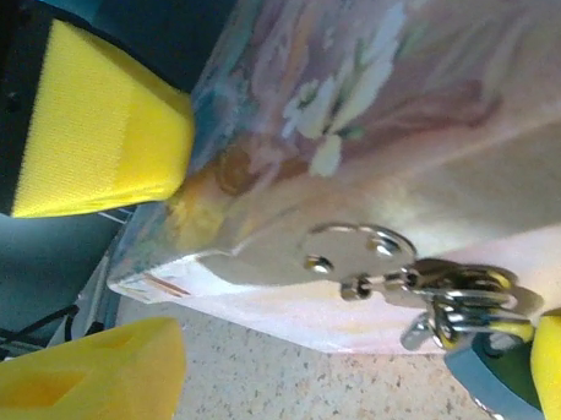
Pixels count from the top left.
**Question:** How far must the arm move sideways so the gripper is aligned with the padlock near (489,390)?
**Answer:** Best guess: 2.6 centimeters to the right.

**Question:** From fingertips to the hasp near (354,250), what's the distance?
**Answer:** Distance is 2.9 centimeters.

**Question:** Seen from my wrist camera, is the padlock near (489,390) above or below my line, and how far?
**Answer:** 0.9 centimeters down.

